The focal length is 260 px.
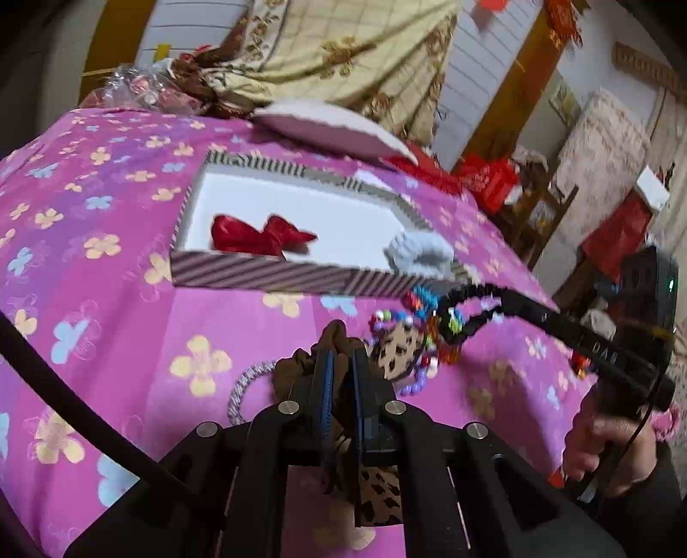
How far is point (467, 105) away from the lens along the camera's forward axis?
41.58 inches

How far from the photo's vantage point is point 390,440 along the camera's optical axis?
69 millimetres

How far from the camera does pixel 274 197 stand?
329mm

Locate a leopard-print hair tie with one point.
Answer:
(397, 348)

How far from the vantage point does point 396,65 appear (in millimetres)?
737

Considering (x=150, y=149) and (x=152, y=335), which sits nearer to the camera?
(x=152, y=335)

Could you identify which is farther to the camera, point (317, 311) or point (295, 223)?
point (295, 223)

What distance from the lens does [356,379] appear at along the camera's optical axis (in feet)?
0.32

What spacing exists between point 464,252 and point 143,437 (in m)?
0.55

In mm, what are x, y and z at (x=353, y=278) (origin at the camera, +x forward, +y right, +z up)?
(232, 8, 8)

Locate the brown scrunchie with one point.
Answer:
(301, 369)

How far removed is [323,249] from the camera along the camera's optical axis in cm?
29.0

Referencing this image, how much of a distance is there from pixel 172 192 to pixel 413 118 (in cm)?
108.6

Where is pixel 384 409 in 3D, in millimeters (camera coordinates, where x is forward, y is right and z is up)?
(78, 13, -39)

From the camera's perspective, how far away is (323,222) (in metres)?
0.33

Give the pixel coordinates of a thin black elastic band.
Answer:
(472,292)

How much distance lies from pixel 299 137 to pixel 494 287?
0.55 m

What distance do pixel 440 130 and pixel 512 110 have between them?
0.54 meters

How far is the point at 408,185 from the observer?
0.61 meters

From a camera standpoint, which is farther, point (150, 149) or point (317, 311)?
point (150, 149)
